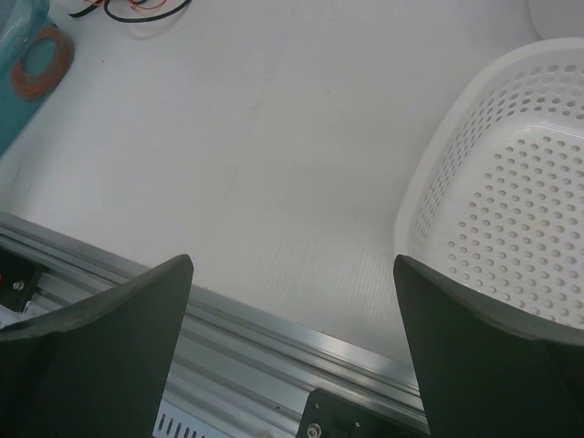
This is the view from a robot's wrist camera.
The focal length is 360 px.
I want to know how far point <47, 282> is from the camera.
19.1 inches

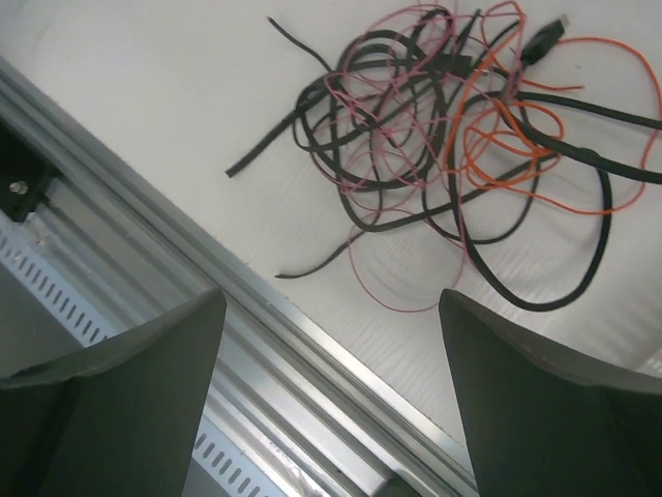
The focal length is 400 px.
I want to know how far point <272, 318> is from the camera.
13.1 inches

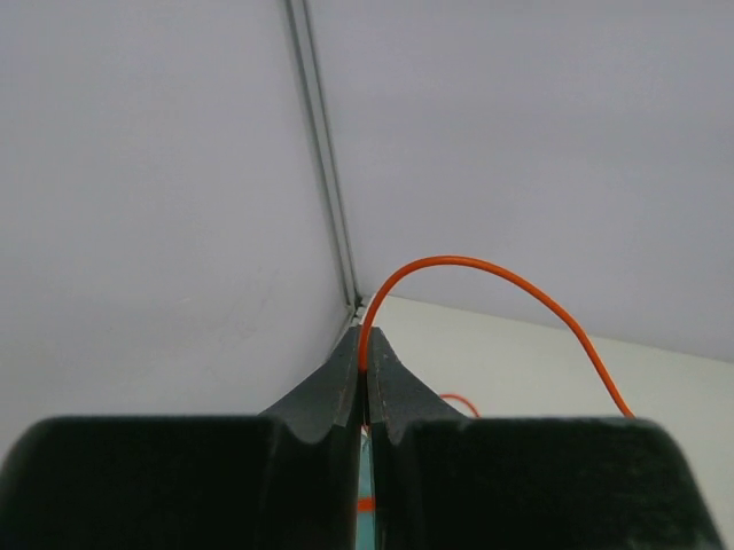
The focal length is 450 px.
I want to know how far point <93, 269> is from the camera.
14.8 inches

